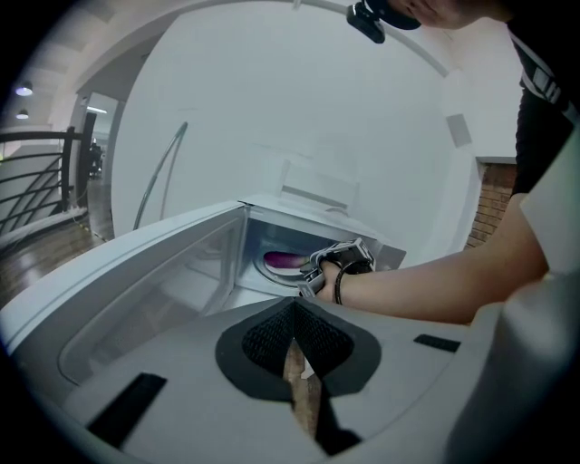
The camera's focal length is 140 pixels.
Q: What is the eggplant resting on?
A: The eggplant is resting on a round plate.
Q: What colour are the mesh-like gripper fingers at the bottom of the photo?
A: Black
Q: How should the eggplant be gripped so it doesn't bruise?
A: Gently, around its middle
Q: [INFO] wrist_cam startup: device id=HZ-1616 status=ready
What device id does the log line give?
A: The device id is HZ-1616.
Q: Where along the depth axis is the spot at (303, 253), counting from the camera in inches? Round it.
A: 22 inches
